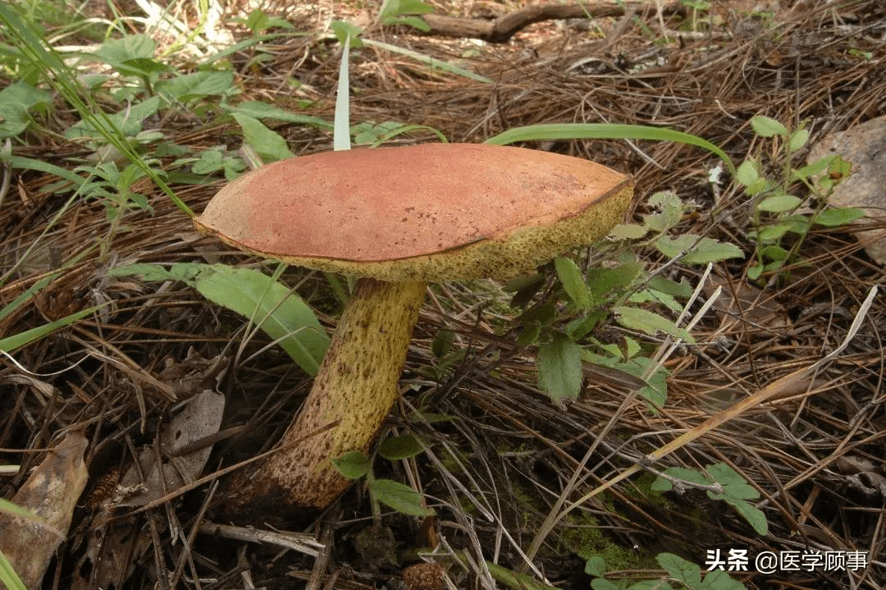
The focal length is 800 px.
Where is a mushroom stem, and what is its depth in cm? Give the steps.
Location: (344, 397)
Opposite edges: (285, 503), (406, 284)
Size in pixels = √((406 − 285)² + (503 − 284)²) = 250 px
Actual size ≈ 6.0 cm
Depth = focal length × actual size / size in pixels = 800 × 6.0 / 250 = 19.2 cm
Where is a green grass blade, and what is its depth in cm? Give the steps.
Location: (605, 134)
Opposite edges: (490, 137), (723, 152)
Size in pixels = √((723 − 490)² + (152 − 137)²) = 233 px
Actual size ≈ 6.4 cm
Depth = focal length × actual size / size in pixels = 800 × 6.4 / 233 = 22.0 cm
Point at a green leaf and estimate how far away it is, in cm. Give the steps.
Location: (250, 303)
Opposite edges: (111, 269), (328, 342)
Size in pixels = √((328 − 111)² + (342 − 269)²) = 229 px
Actual size ≈ 6.2 cm
Depth = focal length × actual size / size in pixels = 800 × 6.2 / 229 = 21.7 cm
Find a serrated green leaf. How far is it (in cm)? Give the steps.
Location: (696, 249)
Opposite edges: (655, 244), (743, 253)
Size in pixels = √((743 − 655)² + (253 − 244)²) = 88 px
Actual size ≈ 2.2 cm
Depth = focal length × actual size / size in pixels = 800 × 2.2 / 88 = 20.0 cm
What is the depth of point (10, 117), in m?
0.262
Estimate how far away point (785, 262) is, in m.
0.290
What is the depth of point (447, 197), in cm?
15.5
